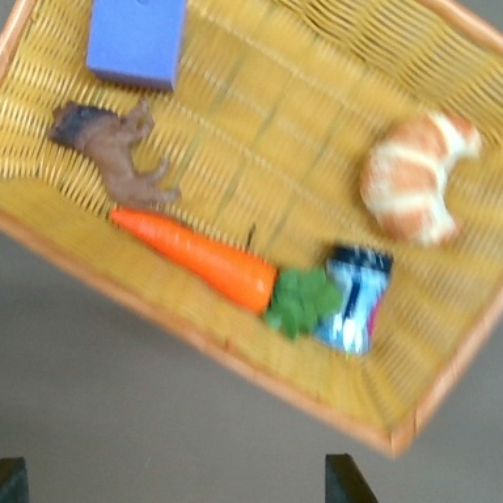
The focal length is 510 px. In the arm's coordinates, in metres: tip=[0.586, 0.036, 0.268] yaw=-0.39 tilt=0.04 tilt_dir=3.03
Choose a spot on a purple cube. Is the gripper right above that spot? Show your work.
Purple cube: at (136, 28)
Going straight down, the gripper lands at: (204, 325)
Gap right in the picture ~ -0.043 m
Gap up in the picture ~ 0.201 m
Picture right, in the arm's axes = (cos(yaw), sin(yaw)) = (cos(-0.39), sin(-0.39)) = (0.925, -0.380)
Picture up, in the arm's axes = (-sin(yaw), cos(yaw)) = (0.380, 0.925)
Move = gap right * picture right + gap up * picture up = -0.043 * (0.925, -0.380) + 0.201 * (0.380, 0.925) = (0.037, 0.202) m
Target = tip + move = (0.586, 0.036) + (0.037, 0.202) = (0.623, 0.238) m
Length of the move = sqrt(0.037**2 + 0.202**2) = 0.205 m
Lined up (within 0.02 m)? 0.205 >= 0.02, so no
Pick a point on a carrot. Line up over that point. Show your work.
Carrot: at (201, 261)
Going straight down, the gripper lands at: (204, 325)
Gap right in the picture ~ -0.004 m
Gap up in the picture ~ 0.044 m
Picture right, in the arm's axes = (cos(yaw), sin(yaw)) = (cos(-0.39), sin(-0.39)) = (0.925, -0.380)
Picture up, in the arm's axes = (-sin(yaw), cos(yaw)) = (0.380, 0.925)
Move = gap right * picture right + gap up * picture up = -0.004 * (0.925, -0.380) + 0.044 * (0.380, 0.925) = (0.013, 0.042) m
Target = tip + move = (0.586, 0.036) + (0.013, 0.042) = (0.599, 0.078) m
Length of the move = sqrt(0.013**2 + 0.042**2) = 0.044 m
Lined up before the move (within 0.02 m)? 0.044 >= 0.02, so no
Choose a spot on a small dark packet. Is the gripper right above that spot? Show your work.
Small dark packet: at (354, 299)
Going straight down, the gripper lands at: (204, 325)
Gap right in the picture ~ 0.110 m
Gap up in the picture ~ 0.016 m
Picture right, in the arm's axes = (cos(yaw), sin(yaw)) = (cos(-0.39), sin(-0.39)) = (0.925, -0.380)
Picture up, in the arm's axes = (-sin(yaw), cos(yaw)) = (0.380, 0.925)
Move = gap right * picture right + gap up * picture up = 0.110 * (0.925, -0.380) + 0.016 * (0.380, 0.925) = (0.108, -0.027) m
Target = tip + move = (0.586, 0.036) + (0.108, -0.027) = (0.694, 0.009) m
Length of the move = sqrt(0.108**2 + (-0.027)**2) = 0.111 m
Lined up (within 0.02 m)? 0.111 >= 0.02, so no
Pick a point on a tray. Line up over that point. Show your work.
Tray: at (0, 119)
Going straight down, the gripper lands at: (204, 325)
Gap right in the picture ~ -0.140 m
Gap up in the picture ~ 0.146 m
Picture right, in the arm's axes = (cos(yaw), sin(yaw)) = (cos(-0.39), sin(-0.39)) = (0.925, -0.380)
Picture up, in the arm's axes = (-sin(yaw), cos(yaw)) = (0.380, 0.925)
Move = gap right * picture right + gap up * picture up = -0.140 * (0.925, -0.380) + 0.146 * (0.380, 0.925) = (-0.074, 0.188) m
Target = tip + move = (0.586, 0.036) + (-0.074, 0.188) = (0.512, 0.224) m
Length of the move = sqrt((-0.074)**2 + 0.188**2) = 0.202 m
Lined up before the move (within 0.02 m)? 0.202 >= 0.02, so no
